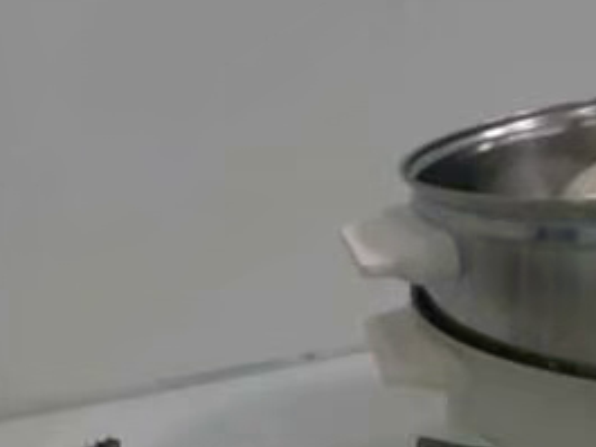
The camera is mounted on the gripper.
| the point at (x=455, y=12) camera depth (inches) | 26 |
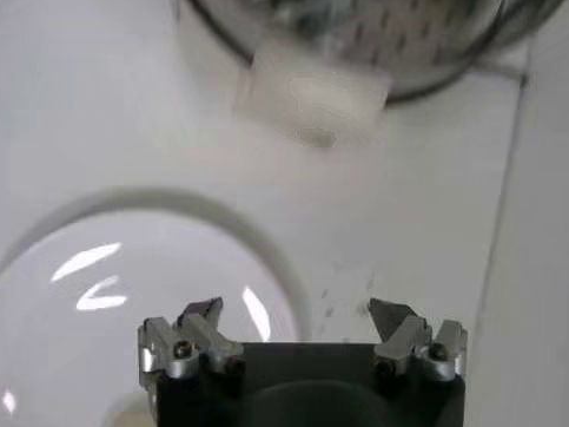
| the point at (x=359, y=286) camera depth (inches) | 18 |
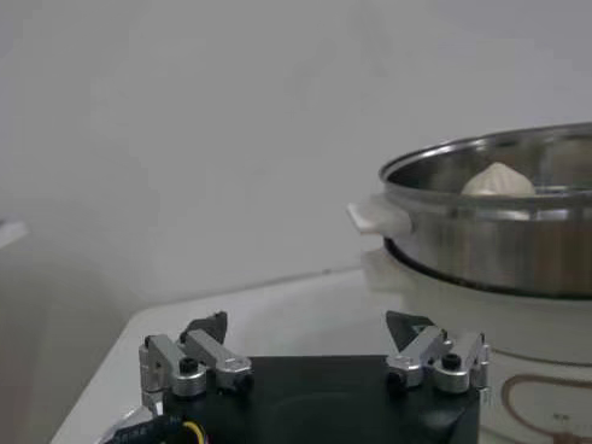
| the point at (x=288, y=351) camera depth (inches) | 20 |
